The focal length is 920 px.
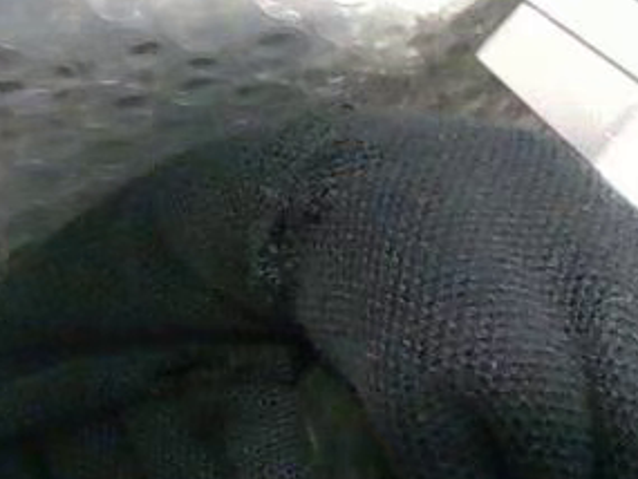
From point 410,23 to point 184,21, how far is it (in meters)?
0.03

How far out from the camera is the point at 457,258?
65 mm

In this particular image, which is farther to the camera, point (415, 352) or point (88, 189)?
point (88, 189)

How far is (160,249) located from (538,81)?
4.7 cm

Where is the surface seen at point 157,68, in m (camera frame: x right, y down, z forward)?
(-0.018, -0.019, 0.107)

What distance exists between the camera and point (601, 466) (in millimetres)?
59

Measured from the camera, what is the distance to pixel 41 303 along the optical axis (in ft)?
0.39

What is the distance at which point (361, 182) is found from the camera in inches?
3.08

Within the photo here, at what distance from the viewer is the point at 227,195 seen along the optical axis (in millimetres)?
98

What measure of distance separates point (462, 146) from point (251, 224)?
0.078 ft

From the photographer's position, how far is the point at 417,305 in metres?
0.06

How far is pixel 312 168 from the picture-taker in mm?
86

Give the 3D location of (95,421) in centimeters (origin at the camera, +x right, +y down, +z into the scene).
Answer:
(-2.7, 2.2, 11.5)

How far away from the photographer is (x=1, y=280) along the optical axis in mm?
124

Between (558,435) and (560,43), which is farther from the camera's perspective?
(560,43)

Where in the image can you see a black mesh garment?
(464, 419)

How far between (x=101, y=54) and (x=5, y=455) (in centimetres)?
5.2

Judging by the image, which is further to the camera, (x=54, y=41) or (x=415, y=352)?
(x=54, y=41)
